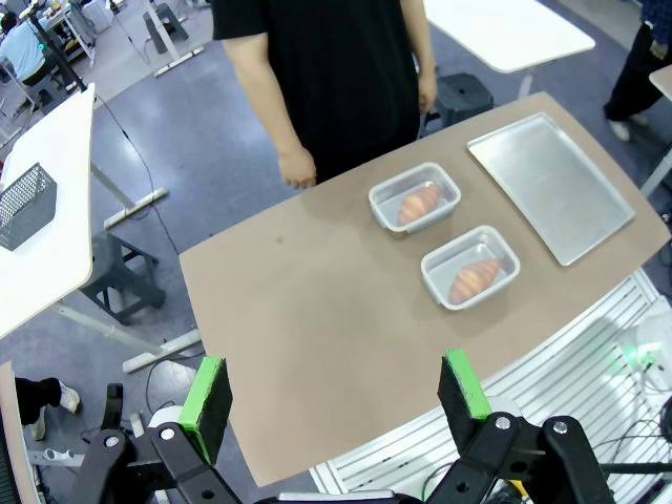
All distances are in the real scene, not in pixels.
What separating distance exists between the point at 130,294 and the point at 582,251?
213.3 centimetres

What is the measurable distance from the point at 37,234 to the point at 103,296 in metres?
0.873

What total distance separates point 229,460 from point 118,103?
299.5 cm

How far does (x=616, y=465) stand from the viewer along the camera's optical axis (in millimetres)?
527

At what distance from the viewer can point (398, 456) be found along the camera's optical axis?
778mm

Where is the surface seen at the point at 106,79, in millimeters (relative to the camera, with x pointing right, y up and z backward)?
(-2309, 1799, -3050)

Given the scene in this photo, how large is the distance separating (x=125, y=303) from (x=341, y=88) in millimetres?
1783

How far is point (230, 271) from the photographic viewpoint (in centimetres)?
88.4

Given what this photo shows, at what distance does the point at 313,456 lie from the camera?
68.4 centimetres

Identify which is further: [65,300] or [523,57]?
[65,300]

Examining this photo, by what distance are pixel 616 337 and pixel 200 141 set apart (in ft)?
8.190

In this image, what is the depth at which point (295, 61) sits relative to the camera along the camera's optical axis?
74.3 centimetres

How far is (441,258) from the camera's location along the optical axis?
788mm

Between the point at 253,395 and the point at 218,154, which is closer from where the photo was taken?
the point at 253,395

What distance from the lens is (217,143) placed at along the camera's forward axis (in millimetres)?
2341

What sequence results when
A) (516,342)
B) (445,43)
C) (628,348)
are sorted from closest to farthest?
1. (516,342)
2. (628,348)
3. (445,43)

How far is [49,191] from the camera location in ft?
3.620

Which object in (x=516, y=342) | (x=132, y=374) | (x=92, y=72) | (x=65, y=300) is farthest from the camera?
(x=92, y=72)

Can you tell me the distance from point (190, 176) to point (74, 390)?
1.486m

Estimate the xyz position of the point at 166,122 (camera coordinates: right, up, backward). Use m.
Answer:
(-1.267, 1.014, -2.536)

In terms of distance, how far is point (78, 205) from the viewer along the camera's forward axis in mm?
1105

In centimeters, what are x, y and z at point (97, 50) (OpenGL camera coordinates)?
(-288.7, 250.3, -347.2)

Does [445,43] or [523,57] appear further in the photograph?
[445,43]
